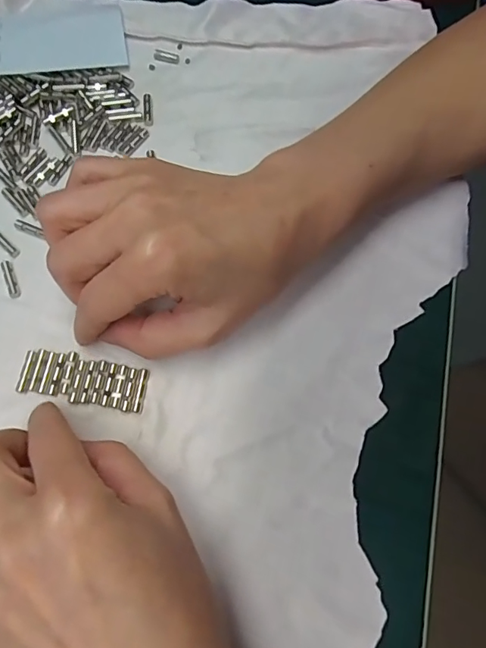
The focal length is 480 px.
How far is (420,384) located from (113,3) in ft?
0.966

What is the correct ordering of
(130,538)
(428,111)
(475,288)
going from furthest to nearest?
1. (475,288)
2. (428,111)
3. (130,538)

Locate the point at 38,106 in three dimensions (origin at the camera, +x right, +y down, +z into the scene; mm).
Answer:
(-123, -130, 263)

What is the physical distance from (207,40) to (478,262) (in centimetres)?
45.6

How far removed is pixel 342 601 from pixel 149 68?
29.3 centimetres

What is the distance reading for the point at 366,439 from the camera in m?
0.226

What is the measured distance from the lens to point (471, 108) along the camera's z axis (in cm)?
22.7

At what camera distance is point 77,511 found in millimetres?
143

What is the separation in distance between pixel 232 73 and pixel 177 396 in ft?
0.644

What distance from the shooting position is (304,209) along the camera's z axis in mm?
201

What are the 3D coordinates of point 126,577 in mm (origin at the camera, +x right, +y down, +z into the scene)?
(-36, 75, 146)

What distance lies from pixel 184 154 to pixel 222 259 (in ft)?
0.378

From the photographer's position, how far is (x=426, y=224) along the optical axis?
26.3 cm

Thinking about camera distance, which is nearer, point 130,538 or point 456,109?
point 130,538

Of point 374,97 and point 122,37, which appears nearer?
point 374,97

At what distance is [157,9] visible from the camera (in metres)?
0.298

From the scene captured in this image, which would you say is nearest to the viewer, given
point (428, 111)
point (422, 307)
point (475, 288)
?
point (428, 111)

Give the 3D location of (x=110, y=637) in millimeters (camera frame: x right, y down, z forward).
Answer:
(-40, 90, 142)

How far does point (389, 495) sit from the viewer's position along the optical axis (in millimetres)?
221

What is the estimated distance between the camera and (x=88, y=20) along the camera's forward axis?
285mm

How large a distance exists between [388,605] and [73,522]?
0.134m

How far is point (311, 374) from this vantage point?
0.231 metres

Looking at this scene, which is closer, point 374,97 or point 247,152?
point 374,97
